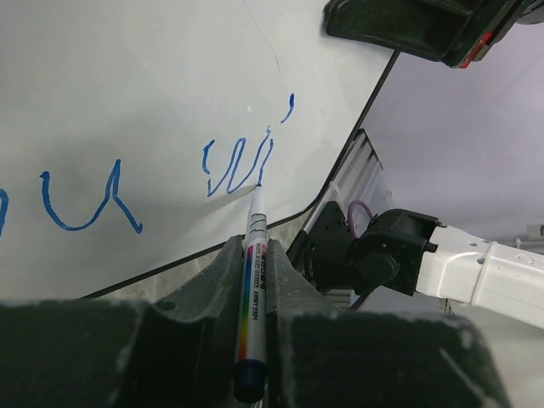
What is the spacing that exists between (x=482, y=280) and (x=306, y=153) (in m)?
0.209

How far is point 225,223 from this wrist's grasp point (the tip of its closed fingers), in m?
0.072

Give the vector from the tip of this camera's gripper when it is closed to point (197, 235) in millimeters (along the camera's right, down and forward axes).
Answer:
(-40, 1, 59)

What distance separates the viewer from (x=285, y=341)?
4.0 cm

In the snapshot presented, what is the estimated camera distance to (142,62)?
10.9cm

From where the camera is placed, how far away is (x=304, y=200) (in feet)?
0.864

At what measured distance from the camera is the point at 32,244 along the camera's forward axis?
0.136 m

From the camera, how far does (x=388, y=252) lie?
329 mm

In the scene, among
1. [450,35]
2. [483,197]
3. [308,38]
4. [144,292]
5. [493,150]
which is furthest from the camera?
[483,197]

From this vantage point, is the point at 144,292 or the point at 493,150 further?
the point at 493,150

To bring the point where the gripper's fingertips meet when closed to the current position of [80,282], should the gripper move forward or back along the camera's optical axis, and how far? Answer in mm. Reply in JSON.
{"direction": "forward", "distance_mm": 23}

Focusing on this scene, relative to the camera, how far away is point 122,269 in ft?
0.611

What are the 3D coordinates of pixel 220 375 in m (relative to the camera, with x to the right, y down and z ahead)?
(-0.012, 0.039, 0.076)

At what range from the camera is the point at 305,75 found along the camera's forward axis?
15.9cm

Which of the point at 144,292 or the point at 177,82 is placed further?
the point at 144,292

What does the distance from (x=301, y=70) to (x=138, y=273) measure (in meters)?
0.146

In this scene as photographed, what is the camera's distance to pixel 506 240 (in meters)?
0.612

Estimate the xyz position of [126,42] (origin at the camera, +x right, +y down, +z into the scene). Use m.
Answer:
(-0.045, -0.050, 0.101)

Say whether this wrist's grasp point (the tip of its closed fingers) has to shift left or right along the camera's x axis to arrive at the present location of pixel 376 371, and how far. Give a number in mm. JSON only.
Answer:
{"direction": "right", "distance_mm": 16}

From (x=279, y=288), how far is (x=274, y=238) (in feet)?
0.991

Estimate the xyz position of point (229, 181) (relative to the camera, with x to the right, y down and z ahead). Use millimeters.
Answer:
(-23, -14, 186)

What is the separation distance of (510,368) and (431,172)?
657 mm

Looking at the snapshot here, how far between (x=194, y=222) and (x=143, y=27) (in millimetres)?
114

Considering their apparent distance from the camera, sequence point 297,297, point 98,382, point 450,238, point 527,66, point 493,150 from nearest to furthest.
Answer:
1. point 98,382
2. point 297,297
3. point 450,238
4. point 527,66
5. point 493,150

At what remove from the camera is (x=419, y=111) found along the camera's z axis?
54.2 cm

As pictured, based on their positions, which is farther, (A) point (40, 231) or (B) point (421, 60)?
(B) point (421, 60)

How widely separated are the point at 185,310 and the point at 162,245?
0.424 feet
